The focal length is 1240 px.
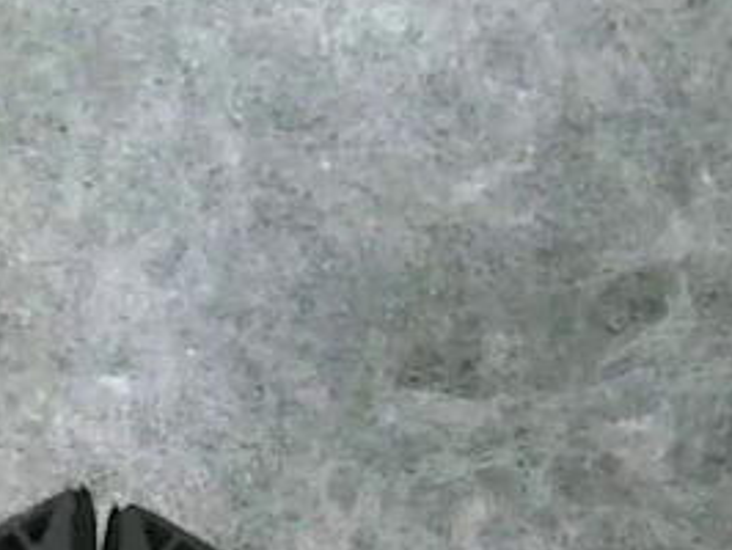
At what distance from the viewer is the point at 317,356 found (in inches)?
7.78

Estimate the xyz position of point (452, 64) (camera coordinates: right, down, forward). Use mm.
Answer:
(14, -34, 205)

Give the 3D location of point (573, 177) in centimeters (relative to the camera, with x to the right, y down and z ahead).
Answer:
(3.3, -1.5, 20.6)

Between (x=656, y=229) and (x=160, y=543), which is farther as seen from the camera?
(x=656, y=229)

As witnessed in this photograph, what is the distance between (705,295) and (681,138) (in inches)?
1.00

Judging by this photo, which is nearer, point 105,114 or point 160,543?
point 160,543

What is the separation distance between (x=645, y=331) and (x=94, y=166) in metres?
0.091

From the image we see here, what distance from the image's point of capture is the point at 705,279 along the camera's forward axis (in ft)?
0.680

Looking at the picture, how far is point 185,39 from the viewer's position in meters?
0.199

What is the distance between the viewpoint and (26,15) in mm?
195

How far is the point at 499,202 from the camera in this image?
20.4 cm

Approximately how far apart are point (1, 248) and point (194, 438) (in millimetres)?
43

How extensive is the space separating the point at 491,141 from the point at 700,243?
37mm

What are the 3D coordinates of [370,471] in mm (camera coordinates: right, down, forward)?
(1, 31, 196)

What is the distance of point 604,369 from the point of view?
0.203 metres

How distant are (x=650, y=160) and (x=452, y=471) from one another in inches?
2.33

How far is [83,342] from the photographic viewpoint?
19.2 cm

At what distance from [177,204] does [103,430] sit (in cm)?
3.8

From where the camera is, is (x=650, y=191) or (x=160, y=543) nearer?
(x=160, y=543)

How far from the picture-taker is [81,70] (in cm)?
19.5

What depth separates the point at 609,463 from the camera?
20.2 centimetres
